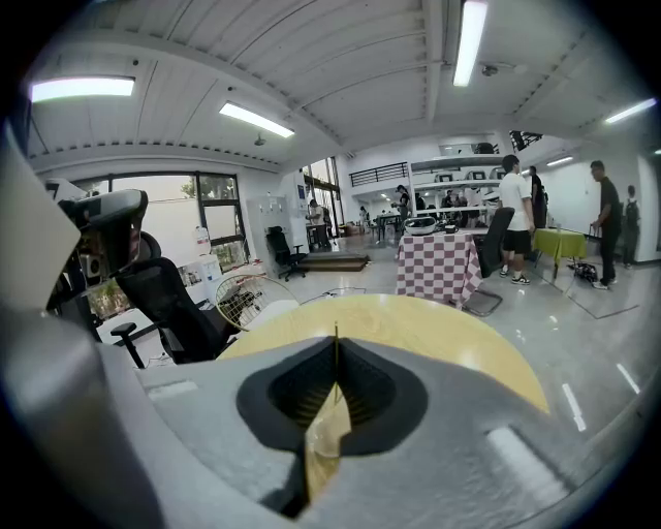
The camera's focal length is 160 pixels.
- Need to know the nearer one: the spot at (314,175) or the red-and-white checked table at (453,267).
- The red-and-white checked table at (453,267).
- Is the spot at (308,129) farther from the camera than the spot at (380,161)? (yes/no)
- No.
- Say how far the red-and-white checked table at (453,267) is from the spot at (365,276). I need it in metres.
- 1.68 metres.
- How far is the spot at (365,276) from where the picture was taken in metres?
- 2.77 metres.
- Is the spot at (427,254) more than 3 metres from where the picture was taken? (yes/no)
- No.
